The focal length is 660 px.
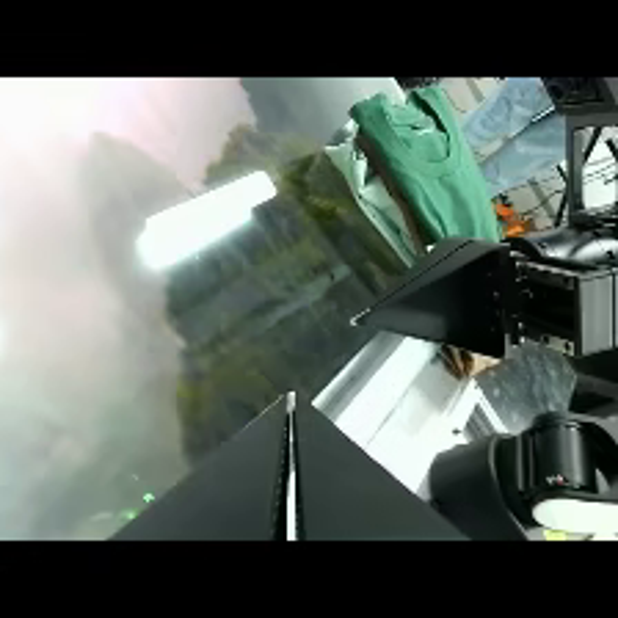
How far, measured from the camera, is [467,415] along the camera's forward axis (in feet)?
2.468

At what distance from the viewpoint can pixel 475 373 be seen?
0.830 meters

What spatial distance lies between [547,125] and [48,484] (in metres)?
1.935

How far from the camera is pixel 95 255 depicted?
1.684 ft

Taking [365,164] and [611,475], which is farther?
[365,164]

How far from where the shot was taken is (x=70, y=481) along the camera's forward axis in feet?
1.402

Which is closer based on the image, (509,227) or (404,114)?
(404,114)

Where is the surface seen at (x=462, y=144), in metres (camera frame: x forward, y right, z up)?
(0.877, 0.230, 0.232)

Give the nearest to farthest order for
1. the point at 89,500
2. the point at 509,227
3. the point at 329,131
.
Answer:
1. the point at 89,500
2. the point at 329,131
3. the point at 509,227

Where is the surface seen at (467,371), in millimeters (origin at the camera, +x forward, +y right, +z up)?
(818, 221, -64)

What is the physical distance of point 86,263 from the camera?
1.656ft

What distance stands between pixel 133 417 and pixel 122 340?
6.0 centimetres

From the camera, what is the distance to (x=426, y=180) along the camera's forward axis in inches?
31.23

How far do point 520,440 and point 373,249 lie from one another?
0.305 meters

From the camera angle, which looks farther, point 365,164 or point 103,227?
point 365,164

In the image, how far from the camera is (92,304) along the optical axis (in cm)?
49.4

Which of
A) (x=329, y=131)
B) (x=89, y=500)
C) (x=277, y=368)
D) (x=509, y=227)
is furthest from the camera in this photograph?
(x=509, y=227)

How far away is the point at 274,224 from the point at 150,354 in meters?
0.237

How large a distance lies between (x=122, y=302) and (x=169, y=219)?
0.107 metres

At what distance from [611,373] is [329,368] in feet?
3.437

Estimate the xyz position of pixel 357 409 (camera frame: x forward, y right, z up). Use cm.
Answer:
(64.5, 6.7, -8.8)

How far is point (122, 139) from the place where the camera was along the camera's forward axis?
585mm

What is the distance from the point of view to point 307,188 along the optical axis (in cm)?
76.2
